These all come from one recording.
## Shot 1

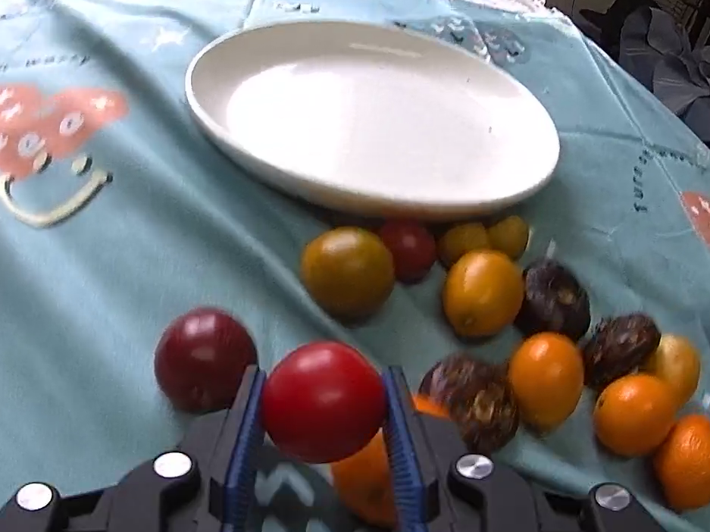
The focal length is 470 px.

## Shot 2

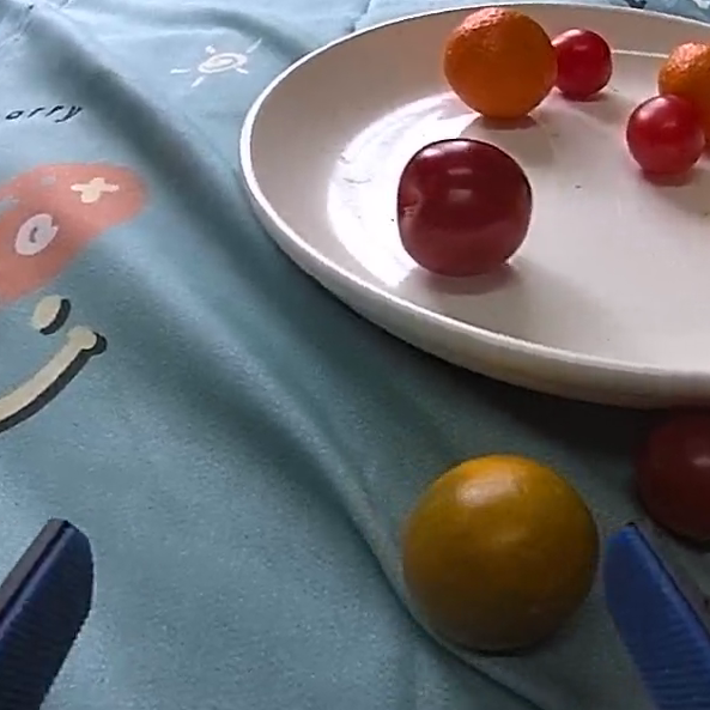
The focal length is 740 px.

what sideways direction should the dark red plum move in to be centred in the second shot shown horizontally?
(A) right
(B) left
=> (B) left
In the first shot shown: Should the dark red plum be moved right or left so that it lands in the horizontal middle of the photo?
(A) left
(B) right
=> (B) right
